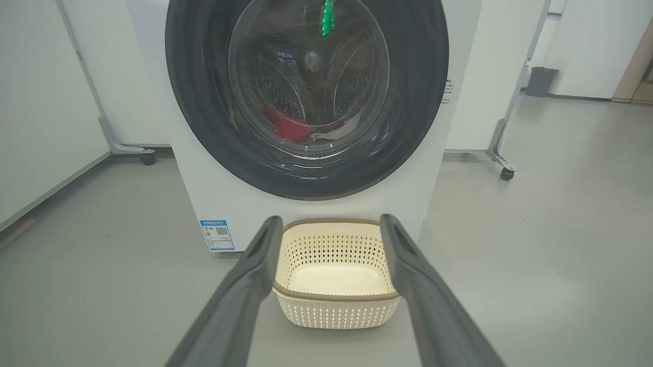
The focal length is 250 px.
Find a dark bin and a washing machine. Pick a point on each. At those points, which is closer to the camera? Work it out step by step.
Dark bin: pixel (543, 75), depth ~ 251.3 cm
Washing machine: pixel (307, 85), depth ~ 49.5 cm
Depths: 49.5 < 251.3
Closer to the camera: washing machine
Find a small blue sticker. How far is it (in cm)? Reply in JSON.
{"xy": [214, 227], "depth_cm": 61.2}
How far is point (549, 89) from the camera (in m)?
2.534
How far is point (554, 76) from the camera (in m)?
2.456
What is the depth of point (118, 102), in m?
0.967
